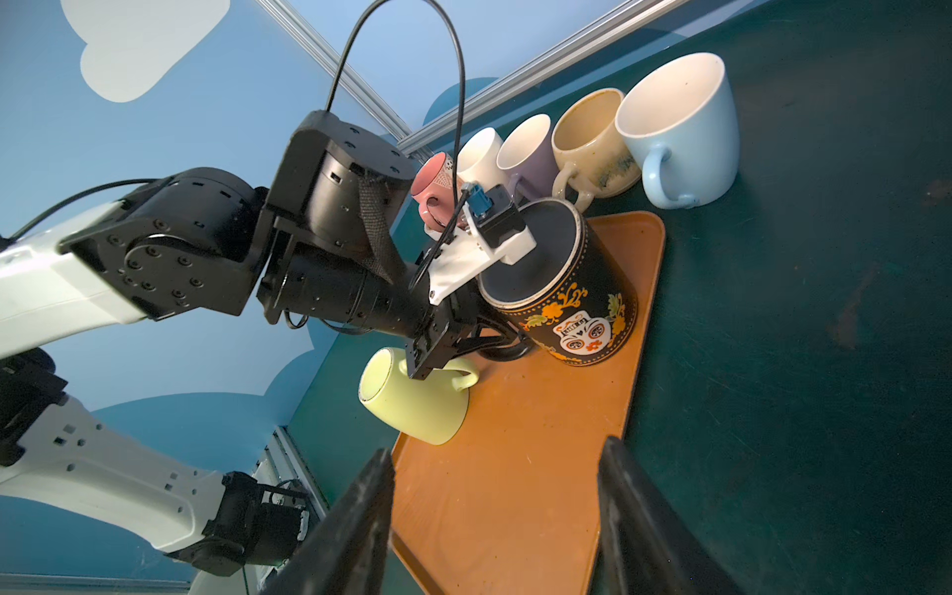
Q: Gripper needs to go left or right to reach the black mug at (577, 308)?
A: Right.
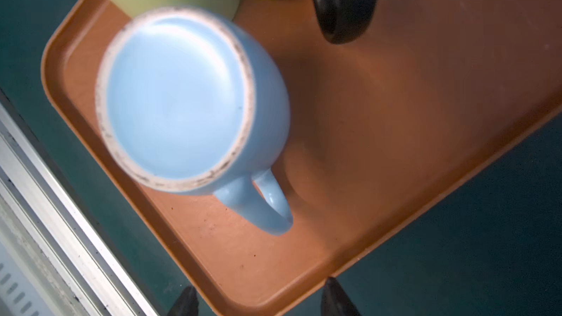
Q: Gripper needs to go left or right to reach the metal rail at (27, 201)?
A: Left.
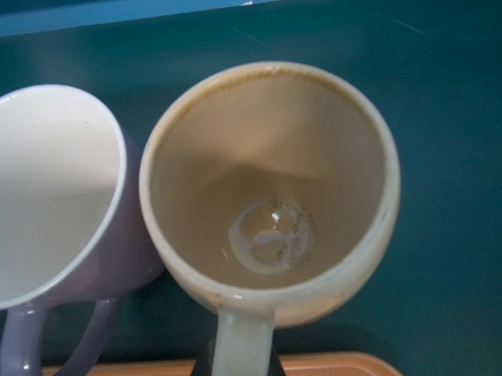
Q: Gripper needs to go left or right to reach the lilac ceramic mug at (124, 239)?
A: Left.
